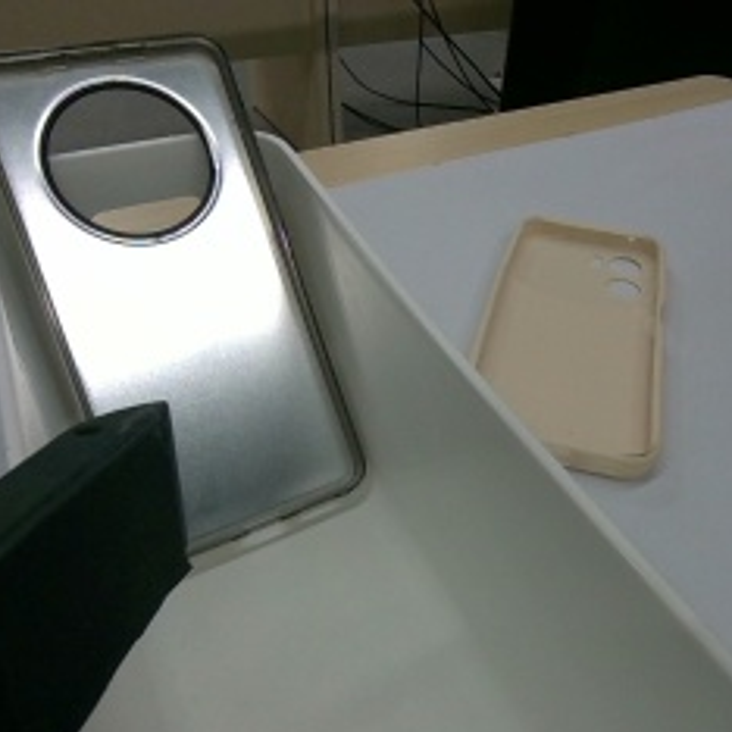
> Which half of the photo could you skip when looking for the silver phone case near (176,311), right or left?
A: right
B: left
A
> Looking at a transparency of this image from its reverse side, is the beige phone case near (570,345) to the right or left?
A: right
B: left
B
